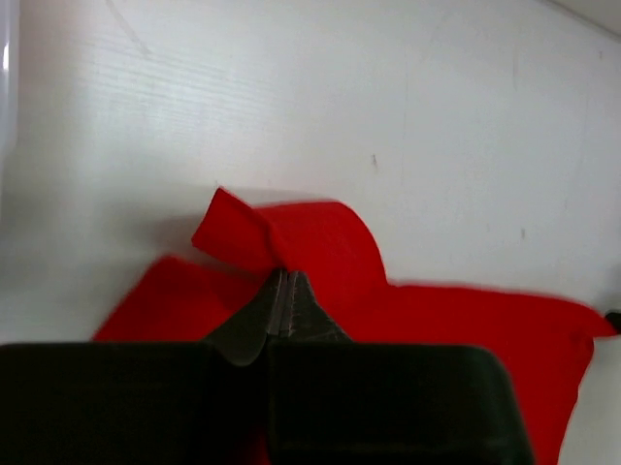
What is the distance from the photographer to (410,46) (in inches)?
11.78

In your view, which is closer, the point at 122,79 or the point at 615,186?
the point at 122,79

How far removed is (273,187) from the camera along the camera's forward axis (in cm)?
27.1

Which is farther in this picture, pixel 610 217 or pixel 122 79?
pixel 610 217

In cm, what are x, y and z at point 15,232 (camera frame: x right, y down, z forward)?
(-16.1, -0.2, 21.1)

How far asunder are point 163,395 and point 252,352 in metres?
0.04

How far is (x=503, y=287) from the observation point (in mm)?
400

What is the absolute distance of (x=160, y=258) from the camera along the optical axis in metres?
0.25

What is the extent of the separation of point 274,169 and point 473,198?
20.2cm

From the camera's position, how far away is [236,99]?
9.82 inches

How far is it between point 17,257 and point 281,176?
6.58 inches

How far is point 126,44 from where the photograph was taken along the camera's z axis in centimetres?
21.8

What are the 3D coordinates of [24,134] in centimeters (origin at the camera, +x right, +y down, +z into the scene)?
(-15.2, -5.6, 20.5)

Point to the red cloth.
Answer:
(320, 252)

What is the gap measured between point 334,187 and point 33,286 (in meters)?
0.21

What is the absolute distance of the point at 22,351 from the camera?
0.111ft

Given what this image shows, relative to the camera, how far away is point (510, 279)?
40.4cm

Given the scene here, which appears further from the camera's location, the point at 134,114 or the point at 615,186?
the point at 615,186
